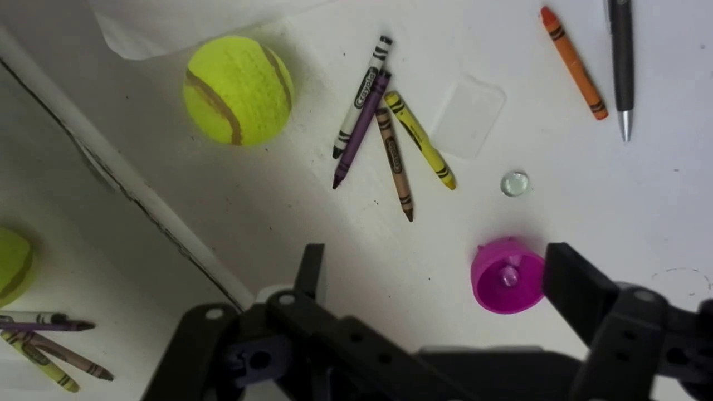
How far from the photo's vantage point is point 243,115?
0.218 meters

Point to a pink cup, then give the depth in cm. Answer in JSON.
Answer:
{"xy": [504, 284], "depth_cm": 32.0}

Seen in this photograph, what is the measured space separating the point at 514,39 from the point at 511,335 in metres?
0.249

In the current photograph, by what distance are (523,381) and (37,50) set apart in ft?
1.076

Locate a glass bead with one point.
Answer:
(514, 183)

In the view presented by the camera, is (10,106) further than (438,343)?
No

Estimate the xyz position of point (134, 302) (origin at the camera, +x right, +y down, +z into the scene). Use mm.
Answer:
(-192, 84, 350)

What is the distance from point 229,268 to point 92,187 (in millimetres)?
118

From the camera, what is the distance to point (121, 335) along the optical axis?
0.367 meters

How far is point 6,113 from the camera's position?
0.913ft

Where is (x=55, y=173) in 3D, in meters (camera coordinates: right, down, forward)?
(-0.222, -0.022, 0.299)

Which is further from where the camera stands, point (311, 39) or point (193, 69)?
point (311, 39)

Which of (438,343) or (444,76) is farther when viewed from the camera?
(438,343)

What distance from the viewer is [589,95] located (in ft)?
0.888

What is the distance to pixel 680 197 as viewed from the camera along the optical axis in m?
0.309

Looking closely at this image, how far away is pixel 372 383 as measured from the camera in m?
0.079

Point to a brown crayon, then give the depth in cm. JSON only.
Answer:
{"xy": [394, 164], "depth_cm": 28.9}

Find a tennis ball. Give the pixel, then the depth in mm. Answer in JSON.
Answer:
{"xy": [240, 91], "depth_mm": 213}

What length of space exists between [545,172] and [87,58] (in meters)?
0.322

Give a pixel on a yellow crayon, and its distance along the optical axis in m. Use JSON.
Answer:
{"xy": [421, 142], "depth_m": 0.283}

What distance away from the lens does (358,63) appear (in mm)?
266

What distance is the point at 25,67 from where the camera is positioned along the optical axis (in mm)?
267

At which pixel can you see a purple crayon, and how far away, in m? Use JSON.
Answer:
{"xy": [362, 125], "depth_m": 0.278}
